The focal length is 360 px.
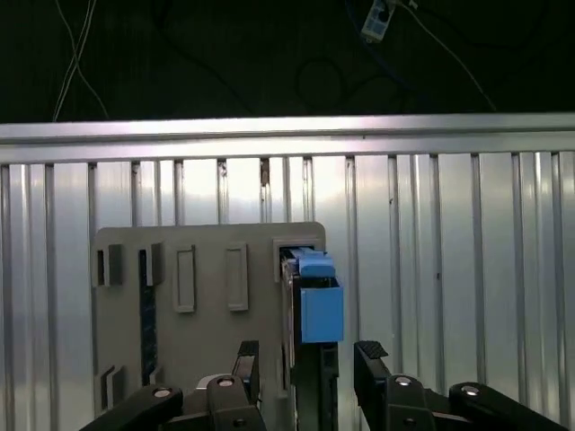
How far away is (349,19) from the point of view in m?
1.166

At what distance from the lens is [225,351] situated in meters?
0.318

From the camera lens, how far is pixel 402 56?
1172 millimetres

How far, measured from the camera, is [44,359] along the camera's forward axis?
32.3 centimetres

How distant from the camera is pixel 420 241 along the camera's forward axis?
13.11 inches

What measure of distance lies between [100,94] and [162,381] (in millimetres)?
1118

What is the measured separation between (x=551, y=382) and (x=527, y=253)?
12.2cm

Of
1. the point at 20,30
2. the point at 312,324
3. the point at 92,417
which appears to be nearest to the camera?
the point at 312,324

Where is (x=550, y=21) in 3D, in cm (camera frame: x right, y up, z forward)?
(89.5, 67.1, 119.3)

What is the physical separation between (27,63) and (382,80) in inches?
45.69

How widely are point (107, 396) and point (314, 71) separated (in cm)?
110.4

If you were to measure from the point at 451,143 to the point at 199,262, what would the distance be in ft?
0.844

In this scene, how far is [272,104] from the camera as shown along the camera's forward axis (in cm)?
116.4

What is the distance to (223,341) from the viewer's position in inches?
12.50

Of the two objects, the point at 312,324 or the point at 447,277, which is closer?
the point at 312,324

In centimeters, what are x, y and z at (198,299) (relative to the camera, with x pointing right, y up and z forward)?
(-7.8, -7.1, 31.7)

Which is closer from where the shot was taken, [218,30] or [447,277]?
[447,277]

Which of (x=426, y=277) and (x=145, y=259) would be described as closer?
(x=145, y=259)

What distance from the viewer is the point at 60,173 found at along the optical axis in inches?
12.81

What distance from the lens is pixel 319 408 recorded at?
17.4 centimetres

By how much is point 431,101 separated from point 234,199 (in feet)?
3.510

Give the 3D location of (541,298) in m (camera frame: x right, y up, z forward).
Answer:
(0.242, -0.075, 0.333)

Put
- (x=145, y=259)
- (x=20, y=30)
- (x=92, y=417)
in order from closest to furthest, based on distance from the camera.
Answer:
1. (x=145, y=259)
2. (x=92, y=417)
3. (x=20, y=30)
